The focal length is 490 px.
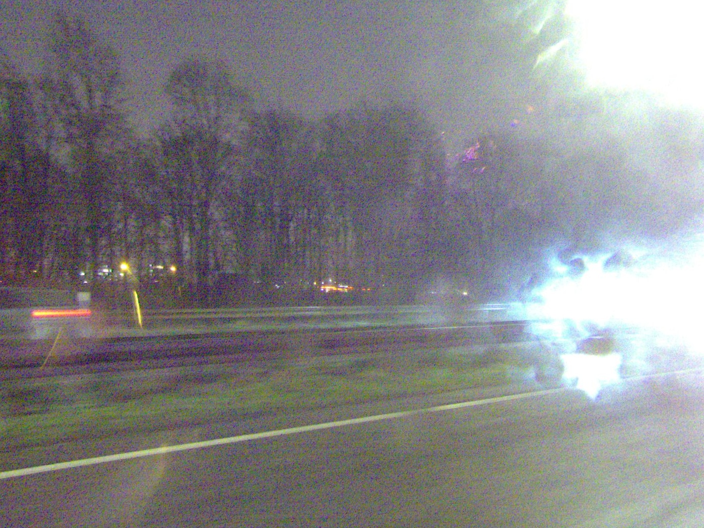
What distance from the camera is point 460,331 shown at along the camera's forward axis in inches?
312

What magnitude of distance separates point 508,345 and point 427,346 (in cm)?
197

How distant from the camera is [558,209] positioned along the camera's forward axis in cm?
3358

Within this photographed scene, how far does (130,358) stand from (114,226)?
85.3 ft

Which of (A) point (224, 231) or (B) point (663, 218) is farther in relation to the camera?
(A) point (224, 231)

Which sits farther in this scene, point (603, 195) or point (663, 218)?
point (603, 195)

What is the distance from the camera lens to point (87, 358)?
5112 millimetres

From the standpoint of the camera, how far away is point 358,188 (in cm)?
2518

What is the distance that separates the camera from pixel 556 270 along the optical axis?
3545 centimetres

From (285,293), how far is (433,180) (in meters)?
18.1

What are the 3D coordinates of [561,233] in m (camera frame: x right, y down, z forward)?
(14.85, -2.07, 35.08)

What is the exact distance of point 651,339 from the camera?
35.3 ft

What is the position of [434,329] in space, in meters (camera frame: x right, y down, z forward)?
(1.27, 0.97, 7.57)

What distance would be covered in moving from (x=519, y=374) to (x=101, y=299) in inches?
356

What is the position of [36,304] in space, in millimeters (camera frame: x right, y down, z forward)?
(-6780, 842, 10406)

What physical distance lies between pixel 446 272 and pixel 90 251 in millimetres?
19867

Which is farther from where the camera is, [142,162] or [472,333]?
[142,162]

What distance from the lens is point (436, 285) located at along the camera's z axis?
25.4 metres

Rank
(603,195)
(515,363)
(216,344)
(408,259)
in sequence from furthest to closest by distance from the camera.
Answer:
(603,195) → (408,259) → (515,363) → (216,344)

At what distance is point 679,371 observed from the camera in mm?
8125

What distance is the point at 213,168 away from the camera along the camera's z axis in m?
39.9

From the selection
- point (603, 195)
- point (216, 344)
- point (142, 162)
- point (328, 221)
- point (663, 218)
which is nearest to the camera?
point (216, 344)

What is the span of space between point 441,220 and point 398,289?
432 inches
